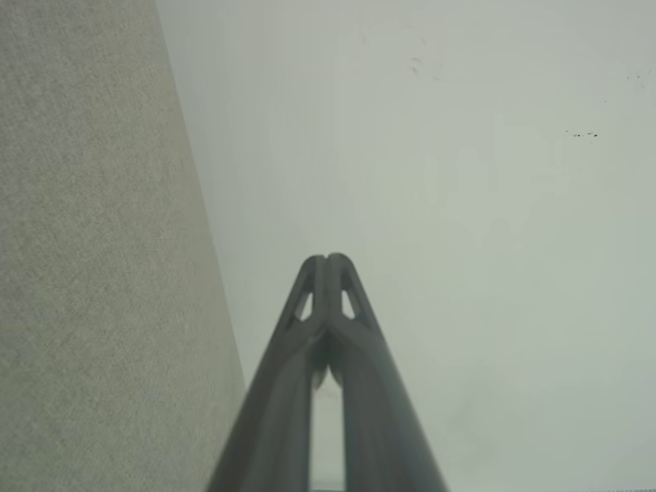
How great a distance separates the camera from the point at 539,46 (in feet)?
1.548

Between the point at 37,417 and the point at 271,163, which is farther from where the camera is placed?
the point at 271,163

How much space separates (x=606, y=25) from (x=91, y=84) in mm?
550

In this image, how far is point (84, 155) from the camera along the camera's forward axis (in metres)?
0.204

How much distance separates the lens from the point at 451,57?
0.488 m

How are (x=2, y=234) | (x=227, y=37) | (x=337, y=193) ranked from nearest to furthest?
(x=2, y=234)
(x=227, y=37)
(x=337, y=193)

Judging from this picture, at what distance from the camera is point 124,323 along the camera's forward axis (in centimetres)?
23.8

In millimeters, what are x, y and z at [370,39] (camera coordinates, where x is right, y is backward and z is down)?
(52, -485, -255)

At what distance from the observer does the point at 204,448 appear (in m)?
0.358

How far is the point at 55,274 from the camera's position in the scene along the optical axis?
0.186 meters

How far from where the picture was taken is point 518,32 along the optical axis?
466 mm

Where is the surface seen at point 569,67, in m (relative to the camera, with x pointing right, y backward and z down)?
(0.304, -0.478, -0.225)

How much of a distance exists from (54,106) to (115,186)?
55mm

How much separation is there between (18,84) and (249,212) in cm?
45.9

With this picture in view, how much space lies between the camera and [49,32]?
18.1 cm

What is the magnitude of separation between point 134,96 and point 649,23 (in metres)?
0.571

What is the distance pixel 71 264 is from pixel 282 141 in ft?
1.320

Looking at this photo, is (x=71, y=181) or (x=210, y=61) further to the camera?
(x=210, y=61)

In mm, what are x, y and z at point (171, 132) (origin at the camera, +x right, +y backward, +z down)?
(-117, -303, -85)

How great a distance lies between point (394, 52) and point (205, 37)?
0.240m

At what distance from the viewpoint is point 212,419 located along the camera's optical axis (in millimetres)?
379

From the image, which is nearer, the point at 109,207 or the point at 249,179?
the point at 109,207

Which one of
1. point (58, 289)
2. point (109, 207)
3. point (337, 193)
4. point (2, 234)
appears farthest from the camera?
point (337, 193)
